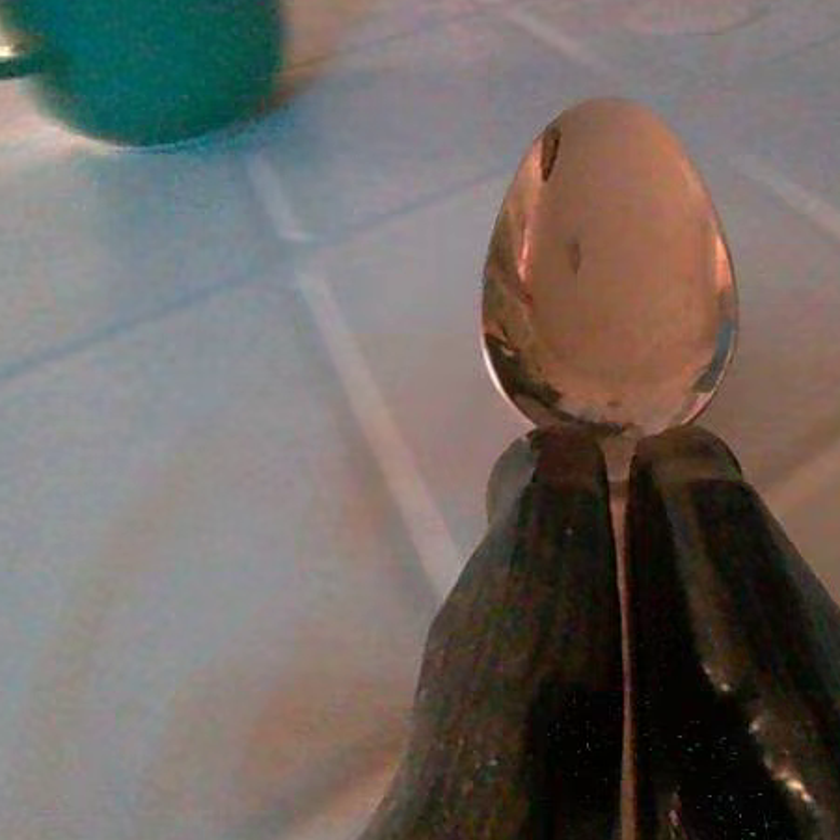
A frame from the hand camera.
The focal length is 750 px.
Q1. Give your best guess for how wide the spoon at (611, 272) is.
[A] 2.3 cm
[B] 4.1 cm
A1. [B] 4.1 cm

